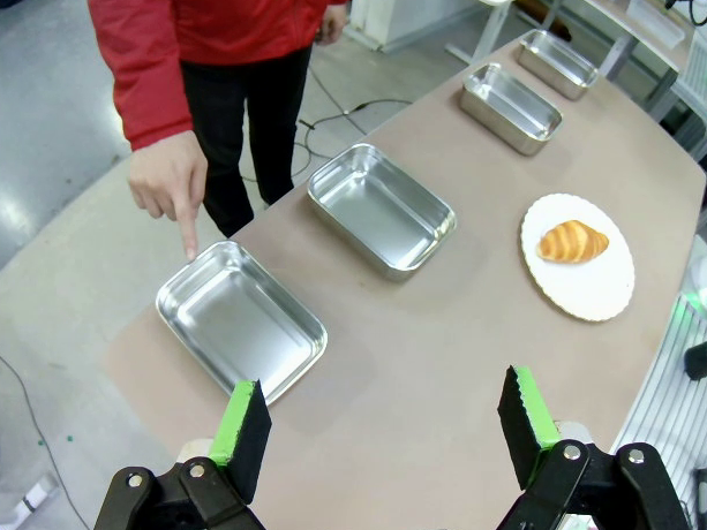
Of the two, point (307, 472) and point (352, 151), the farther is point (352, 151).
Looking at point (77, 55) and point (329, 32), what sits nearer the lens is point (329, 32).
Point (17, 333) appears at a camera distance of 1.27m.
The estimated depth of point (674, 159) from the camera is 0.78m.
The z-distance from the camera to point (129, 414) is 1.22m.
